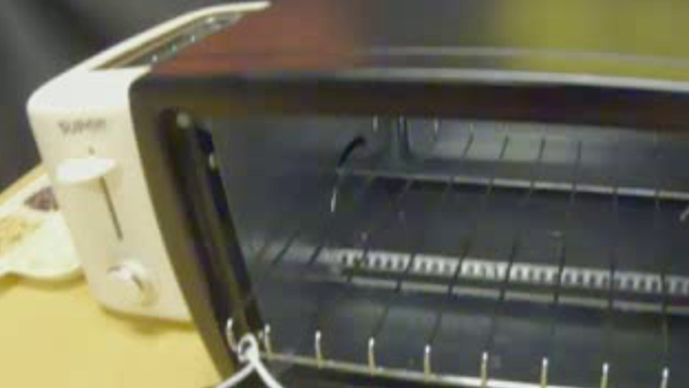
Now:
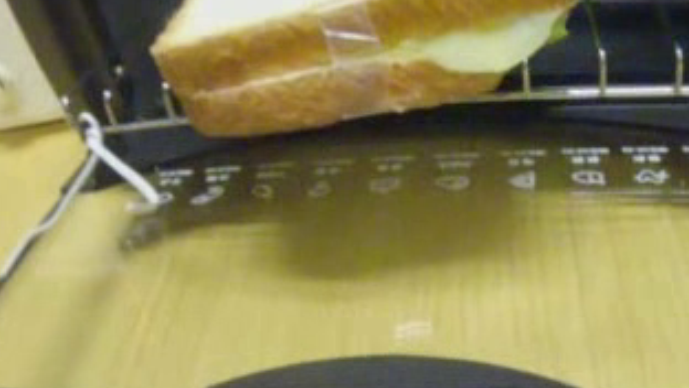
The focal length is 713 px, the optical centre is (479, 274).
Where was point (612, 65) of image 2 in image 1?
[671, 381]
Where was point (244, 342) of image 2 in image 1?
out of view
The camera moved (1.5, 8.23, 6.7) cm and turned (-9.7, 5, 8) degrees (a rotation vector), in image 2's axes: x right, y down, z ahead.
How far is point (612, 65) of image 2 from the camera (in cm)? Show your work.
In image 1: (671, 381)
Lens distortion: too large to triangulate
Depth ≈ 25.7 cm
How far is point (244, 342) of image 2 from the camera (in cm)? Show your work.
In image 1: out of view, so can't triangulate
Depth ≈ 20.3 cm
